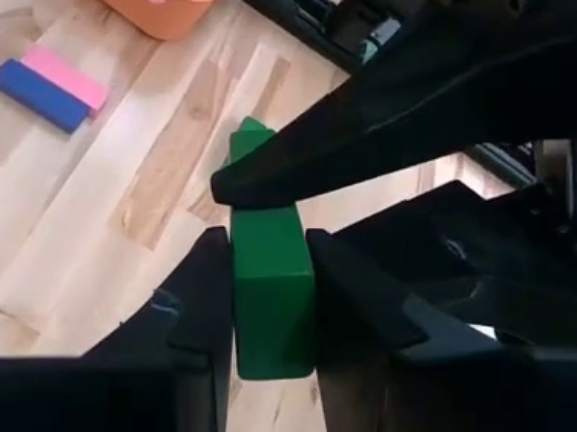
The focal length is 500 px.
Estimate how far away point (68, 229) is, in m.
0.38
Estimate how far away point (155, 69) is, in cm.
48.1
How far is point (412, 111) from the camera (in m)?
0.10
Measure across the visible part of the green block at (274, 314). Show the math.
True size ≈ 3.3 cm
Endpoints: (270, 210), (278, 378)
Size in the image = √((278 - 270)² + (378 - 210)²) = 168 px
